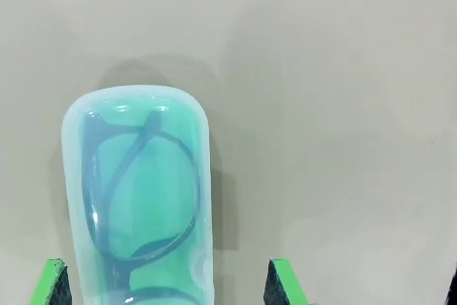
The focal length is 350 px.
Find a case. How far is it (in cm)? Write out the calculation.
Location: (141, 240)
Edges: (73, 241), (211, 236)
Span in pixels = √((211 - 73)² + (241 - 236)²) = 138 px
Real span ≈ 6.2 cm
Distance = focal length · real span / span in pixels = 350 · 6.2 / 138 = 15.7 cm
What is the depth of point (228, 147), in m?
0.163
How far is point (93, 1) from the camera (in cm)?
14.7
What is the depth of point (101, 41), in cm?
15.1
